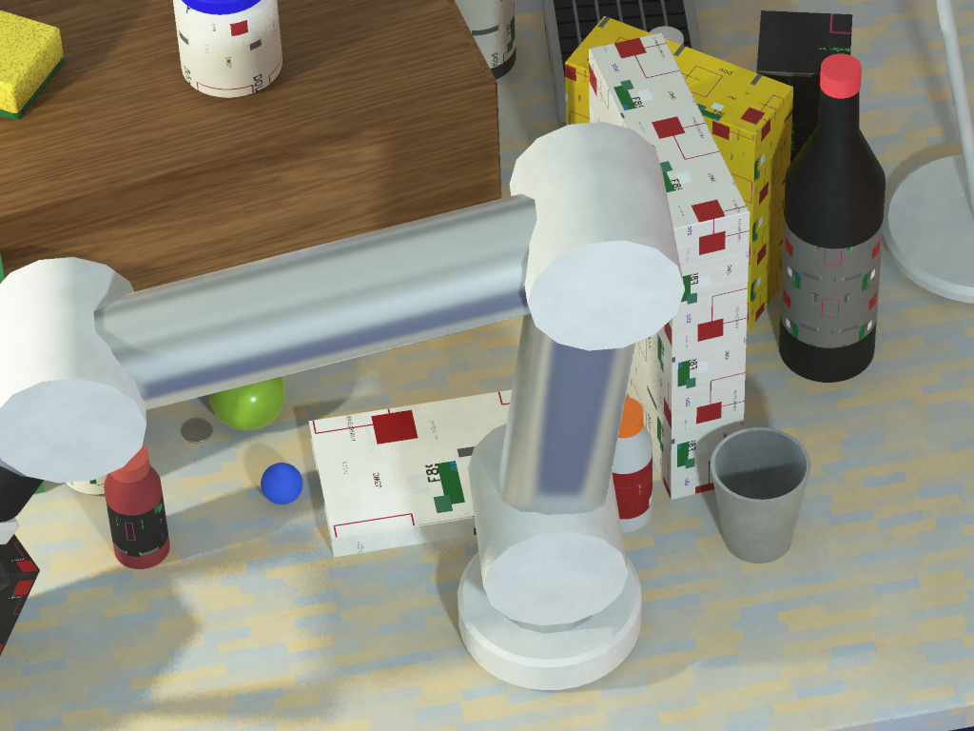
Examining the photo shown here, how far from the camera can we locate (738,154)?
9.317ft

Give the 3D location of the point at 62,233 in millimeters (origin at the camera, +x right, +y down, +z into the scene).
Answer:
(-319, -99, 2795)

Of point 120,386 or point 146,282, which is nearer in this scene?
point 120,386

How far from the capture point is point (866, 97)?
10.341 ft

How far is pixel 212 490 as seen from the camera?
2876 mm

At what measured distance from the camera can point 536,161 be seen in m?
2.480

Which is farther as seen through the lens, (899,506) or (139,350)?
(899,506)

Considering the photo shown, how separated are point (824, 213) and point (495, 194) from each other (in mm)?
278

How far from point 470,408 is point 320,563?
0.178m

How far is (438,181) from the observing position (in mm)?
2892

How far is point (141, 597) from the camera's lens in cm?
280.6

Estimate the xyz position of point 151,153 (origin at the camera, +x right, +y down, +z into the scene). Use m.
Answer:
(-0.252, -0.159, 2.802)

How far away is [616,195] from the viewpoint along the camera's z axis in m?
2.438

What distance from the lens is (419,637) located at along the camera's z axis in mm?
2771

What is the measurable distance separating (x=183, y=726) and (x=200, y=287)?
39.6 centimetres

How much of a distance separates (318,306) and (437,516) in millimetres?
399

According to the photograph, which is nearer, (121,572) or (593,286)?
(593,286)
